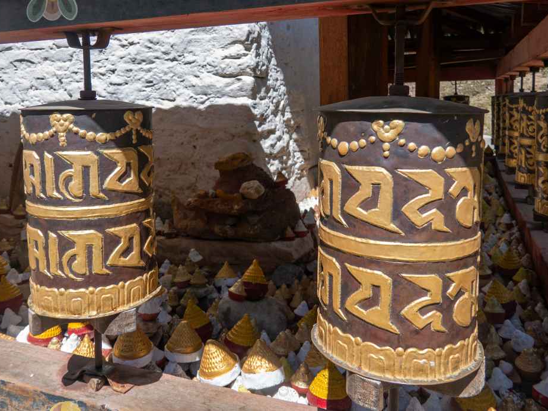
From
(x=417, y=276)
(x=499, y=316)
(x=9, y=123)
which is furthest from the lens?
(x=9, y=123)

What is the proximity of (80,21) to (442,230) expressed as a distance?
135cm

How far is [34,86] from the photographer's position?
483 centimetres

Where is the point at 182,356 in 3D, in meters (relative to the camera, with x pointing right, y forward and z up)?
(-0.46, 2.72, -0.77)

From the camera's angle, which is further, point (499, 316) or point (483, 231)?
point (483, 231)

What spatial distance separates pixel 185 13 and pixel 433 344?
3.95 ft

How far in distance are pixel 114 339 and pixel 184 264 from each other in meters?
1.10

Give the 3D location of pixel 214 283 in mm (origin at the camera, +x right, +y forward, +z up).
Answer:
(-413, 3730, -548)

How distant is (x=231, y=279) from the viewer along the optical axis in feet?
12.1

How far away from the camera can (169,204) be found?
4.70 meters

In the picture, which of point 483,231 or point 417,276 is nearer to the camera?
point 417,276

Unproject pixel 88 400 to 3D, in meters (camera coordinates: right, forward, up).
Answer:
(-0.70, 2.01, -0.73)

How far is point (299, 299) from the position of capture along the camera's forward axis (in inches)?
130

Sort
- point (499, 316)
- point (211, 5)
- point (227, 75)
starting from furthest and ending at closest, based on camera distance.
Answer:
point (227, 75)
point (499, 316)
point (211, 5)

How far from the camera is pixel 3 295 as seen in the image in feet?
11.0

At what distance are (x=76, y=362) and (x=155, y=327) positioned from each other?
0.80 metres

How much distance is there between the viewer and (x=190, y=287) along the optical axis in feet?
11.9

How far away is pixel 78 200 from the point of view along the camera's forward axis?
1.77 metres

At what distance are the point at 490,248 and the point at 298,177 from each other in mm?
1967

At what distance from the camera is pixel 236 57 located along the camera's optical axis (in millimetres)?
4180

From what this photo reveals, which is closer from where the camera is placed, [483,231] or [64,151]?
[64,151]

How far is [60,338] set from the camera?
9.95 ft

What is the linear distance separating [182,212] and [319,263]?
8.94ft
